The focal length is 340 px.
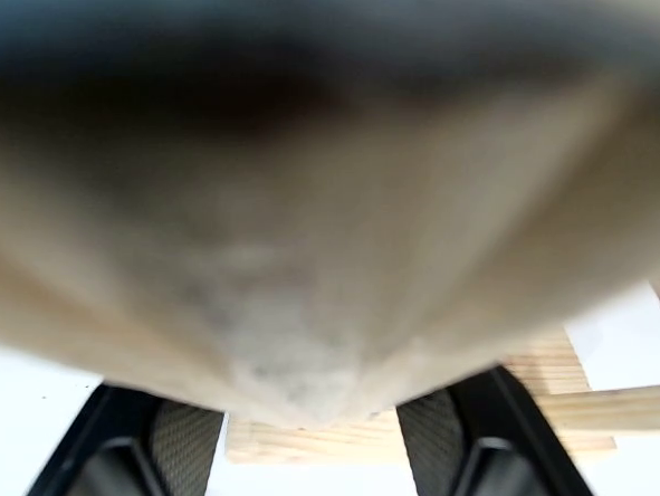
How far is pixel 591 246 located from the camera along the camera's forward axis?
0.196ft

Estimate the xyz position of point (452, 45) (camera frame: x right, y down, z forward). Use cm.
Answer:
(1.8, -2.9, 5.2)

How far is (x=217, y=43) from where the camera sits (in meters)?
0.047

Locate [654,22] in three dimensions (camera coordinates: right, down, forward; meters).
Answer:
(0.055, -0.038, 0.060)

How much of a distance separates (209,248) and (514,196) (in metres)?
0.049

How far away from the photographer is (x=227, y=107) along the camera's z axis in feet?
0.155

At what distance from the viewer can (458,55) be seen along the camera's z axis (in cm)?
5.2

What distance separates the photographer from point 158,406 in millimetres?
57

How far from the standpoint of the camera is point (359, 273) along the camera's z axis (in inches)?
2.18

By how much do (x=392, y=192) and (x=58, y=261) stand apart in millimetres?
55

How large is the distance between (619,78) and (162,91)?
0.068m

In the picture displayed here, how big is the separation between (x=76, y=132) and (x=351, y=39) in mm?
39

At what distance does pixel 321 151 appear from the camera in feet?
0.165

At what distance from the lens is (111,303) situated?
5.8 centimetres

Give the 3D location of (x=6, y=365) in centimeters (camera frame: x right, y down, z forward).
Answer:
(-20.8, 7.6, 20.4)

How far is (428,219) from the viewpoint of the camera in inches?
2.10

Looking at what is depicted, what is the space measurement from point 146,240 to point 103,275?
11 millimetres
